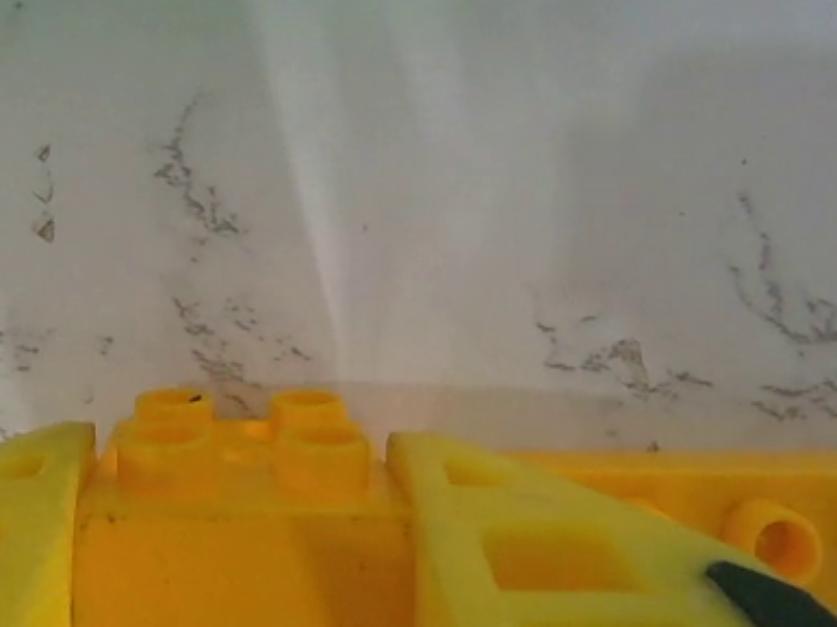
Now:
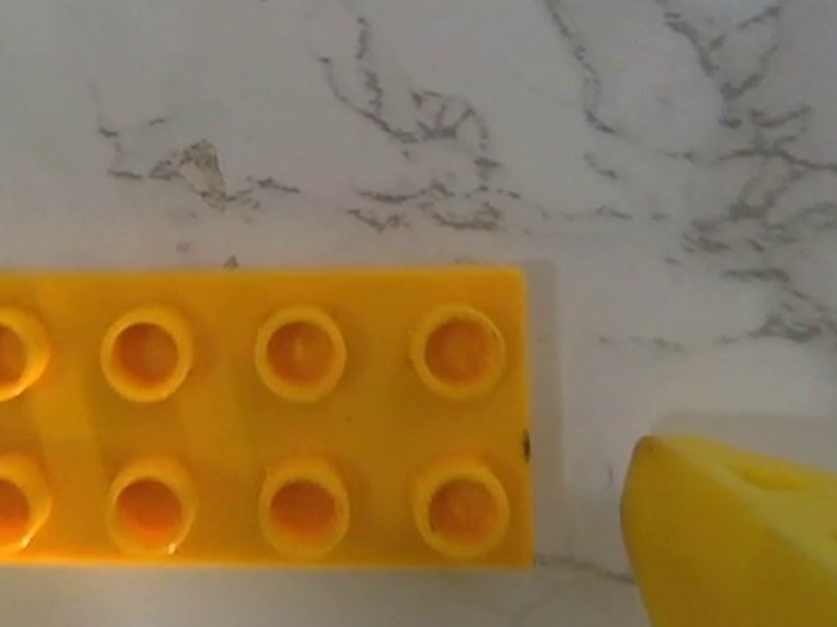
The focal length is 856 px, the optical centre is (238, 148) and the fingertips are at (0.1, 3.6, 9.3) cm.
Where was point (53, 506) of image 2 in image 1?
out of view
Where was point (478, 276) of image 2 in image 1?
out of view
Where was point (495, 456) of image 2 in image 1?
out of view
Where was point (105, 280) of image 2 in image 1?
[591, 475]
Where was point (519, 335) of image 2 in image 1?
out of view
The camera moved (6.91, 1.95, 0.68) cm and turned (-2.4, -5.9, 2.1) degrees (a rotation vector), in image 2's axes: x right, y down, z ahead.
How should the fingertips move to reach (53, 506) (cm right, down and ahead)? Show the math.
In image 1: out of view, so can't triangulate
Depth ≈ 9.1 cm
Right of the camera = (x − centre x) × depth / focal length = (53 − 238) × 9.1 / 856 = -2.0 cm
Down from the camera = (y − centre y) × depth / focal length = (506 − 148) × 9.1 / 856 = 3.8 cm
From the fingertips = (right, down, depth) − fingertips = (-2.0, 3.8, 9.1) − (0.1, 3.6, 9.3) = (-2.1, 0.2, -0.2) cm
Between the fingers? maybe
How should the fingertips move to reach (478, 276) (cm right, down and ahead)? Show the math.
In image 1: out of view, so can't triangulate
Depth ≈ 9.0 cm
Right of the camera = (x − centre x) × depth / focal length = (478 − 238) × 9.0 / 856 = 2.5 cm
Down from the camera = (y − centre y) × depth / focal length = (276 − 148) × 9.0 / 856 = 1.3 cm
From the fingertips = (right, down, depth) − fingertips = (2.5, 1.3, 9.0) − (0.1, 3.6, 9.3) = (2.4, -2.3, -0.3) cm
Between the fingers? no
